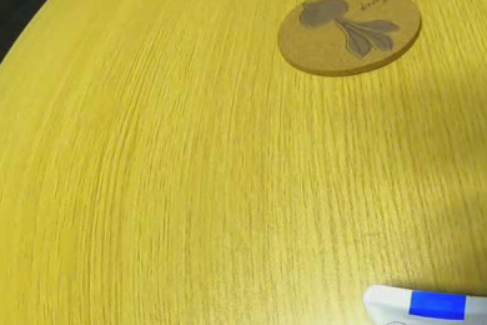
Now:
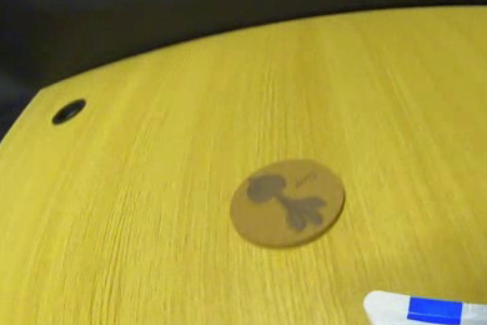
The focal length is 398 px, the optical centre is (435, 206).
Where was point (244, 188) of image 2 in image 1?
[296, 12]
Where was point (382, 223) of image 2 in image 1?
[467, 55]
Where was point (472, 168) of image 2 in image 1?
out of view
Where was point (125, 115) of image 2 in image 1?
out of view
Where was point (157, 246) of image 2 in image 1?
[186, 83]
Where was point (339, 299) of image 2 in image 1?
[405, 139]
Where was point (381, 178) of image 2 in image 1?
[467, 9]
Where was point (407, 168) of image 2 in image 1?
out of view
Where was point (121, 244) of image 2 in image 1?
[145, 86]
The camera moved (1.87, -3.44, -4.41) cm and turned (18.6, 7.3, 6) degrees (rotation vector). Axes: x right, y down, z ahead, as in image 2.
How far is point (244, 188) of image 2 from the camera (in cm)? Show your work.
Same point in image 1: (296, 12)
Lens distortion: too large to triangulate
Depth ≈ 26.7 cm
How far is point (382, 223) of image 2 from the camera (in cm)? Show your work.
Same point in image 1: (467, 55)
Lens distortion: too large to triangulate
Depth ≈ 25.6 cm
